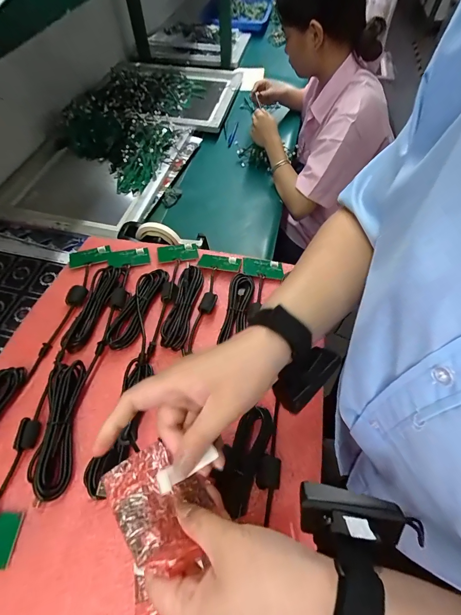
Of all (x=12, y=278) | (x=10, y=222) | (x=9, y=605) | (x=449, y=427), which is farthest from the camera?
(x=10, y=222)

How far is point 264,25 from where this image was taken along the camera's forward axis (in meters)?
1.590

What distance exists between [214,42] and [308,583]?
5.737ft

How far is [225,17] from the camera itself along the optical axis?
133.9 centimetres

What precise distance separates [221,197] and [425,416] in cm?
78.9

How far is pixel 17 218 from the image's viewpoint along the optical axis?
2.475ft

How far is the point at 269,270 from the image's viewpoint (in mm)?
511

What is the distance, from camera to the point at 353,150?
29.51 inches

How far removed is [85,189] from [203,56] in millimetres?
882

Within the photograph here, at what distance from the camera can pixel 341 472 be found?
0.464m

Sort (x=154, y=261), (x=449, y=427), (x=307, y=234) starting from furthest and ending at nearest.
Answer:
(x=307, y=234), (x=154, y=261), (x=449, y=427)

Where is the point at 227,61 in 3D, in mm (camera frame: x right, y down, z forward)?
(-12, -1061, 1308)

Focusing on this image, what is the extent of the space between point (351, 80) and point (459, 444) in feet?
2.807

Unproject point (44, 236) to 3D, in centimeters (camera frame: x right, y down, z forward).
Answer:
(-44.4, -16.9, 72.5)

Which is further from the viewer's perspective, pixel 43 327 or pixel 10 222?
pixel 10 222

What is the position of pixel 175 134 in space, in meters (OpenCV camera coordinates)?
(-0.169, -0.535, 0.935)

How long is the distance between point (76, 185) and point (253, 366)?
865 mm

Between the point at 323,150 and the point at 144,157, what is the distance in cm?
47.7

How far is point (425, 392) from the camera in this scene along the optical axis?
0.185 metres

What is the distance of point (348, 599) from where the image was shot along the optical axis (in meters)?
0.173

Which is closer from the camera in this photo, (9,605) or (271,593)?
(271,593)

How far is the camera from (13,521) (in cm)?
31.3

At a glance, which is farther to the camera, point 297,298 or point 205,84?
point 205,84
